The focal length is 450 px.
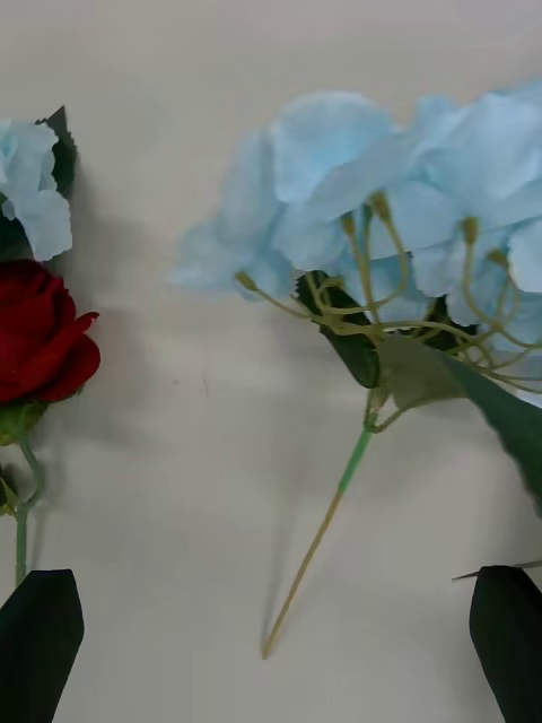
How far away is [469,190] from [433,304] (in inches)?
1.64

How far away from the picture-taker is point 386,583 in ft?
0.747

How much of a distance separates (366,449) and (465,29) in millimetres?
194

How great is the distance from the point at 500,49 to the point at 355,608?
0.274m

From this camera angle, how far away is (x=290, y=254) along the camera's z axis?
13.9cm

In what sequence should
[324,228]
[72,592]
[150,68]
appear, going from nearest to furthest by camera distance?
1. [72,592]
2. [324,228]
3. [150,68]

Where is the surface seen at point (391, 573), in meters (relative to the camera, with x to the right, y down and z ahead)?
(0.065, 0.108, 0.227)

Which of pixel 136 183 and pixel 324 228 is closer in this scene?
pixel 324 228

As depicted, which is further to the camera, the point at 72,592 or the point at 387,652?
the point at 387,652

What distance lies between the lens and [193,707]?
0.266 meters

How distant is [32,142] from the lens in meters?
0.225

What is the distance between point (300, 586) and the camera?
240 millimetres

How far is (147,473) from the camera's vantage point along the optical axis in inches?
10.04

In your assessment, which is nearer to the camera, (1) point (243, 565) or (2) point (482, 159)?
(2) point (482, 159)

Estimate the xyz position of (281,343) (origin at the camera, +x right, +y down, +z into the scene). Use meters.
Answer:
(0.008, -0.010, 0.227)

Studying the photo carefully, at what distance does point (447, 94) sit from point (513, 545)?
21.1 cm

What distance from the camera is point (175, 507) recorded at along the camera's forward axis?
0.253 meters

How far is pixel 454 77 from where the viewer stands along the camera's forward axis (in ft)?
0.638

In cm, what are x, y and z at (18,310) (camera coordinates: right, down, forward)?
(-11.2, -2.4, 20.1)

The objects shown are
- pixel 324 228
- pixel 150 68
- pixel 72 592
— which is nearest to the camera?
pixel 72 592

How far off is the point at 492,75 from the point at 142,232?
7.09 inches

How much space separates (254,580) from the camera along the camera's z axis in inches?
9.69

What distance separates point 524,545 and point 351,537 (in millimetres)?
81
